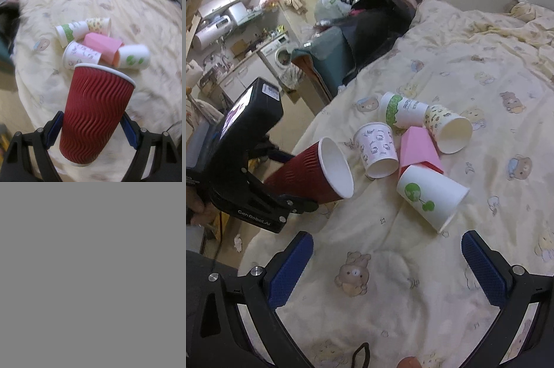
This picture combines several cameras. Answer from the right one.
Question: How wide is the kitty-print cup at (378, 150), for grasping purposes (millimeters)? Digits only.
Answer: 55

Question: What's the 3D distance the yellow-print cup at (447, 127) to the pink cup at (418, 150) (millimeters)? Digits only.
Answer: 62

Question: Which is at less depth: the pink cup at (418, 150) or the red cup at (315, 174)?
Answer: red cup

